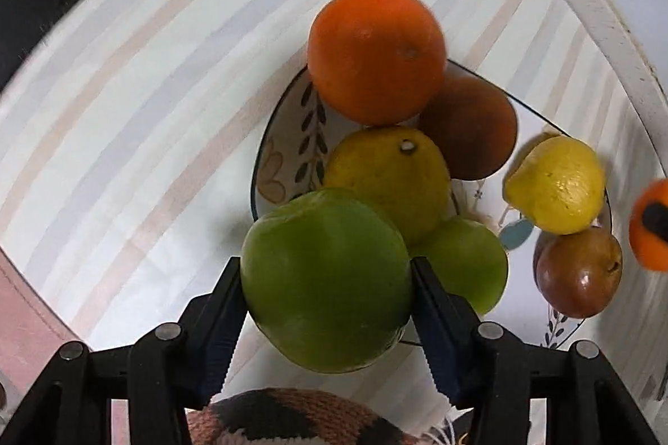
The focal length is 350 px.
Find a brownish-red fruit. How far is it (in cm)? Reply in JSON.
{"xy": [473, 127], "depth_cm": 15.0}
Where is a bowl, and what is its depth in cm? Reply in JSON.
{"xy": [292, 127], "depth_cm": 16.7}
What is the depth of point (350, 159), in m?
0.142
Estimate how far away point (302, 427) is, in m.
0.174
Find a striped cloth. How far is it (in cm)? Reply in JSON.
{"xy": [126, 127], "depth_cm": 16.8}
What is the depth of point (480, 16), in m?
0.229
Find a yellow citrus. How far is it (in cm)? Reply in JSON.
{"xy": [389, 179], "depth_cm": 13.3}
